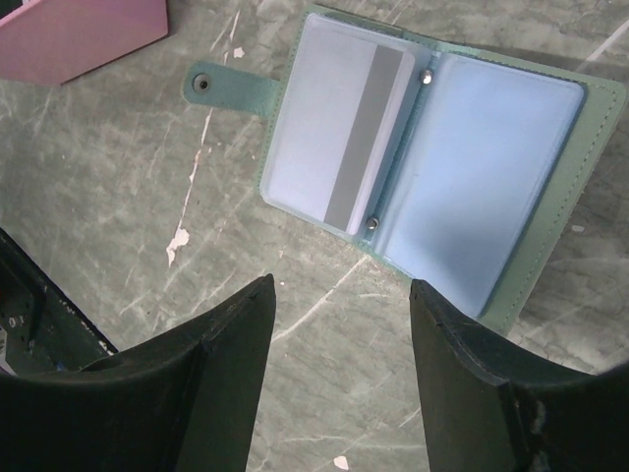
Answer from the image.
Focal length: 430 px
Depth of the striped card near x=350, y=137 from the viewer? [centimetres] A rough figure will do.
20 cm
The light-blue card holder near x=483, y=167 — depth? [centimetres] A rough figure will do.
16 cm
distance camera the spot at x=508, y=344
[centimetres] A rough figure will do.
8 cm
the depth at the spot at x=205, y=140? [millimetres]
275 mm
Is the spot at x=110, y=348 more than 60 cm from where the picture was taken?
no
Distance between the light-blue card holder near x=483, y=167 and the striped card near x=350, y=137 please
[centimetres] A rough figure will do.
6 cm
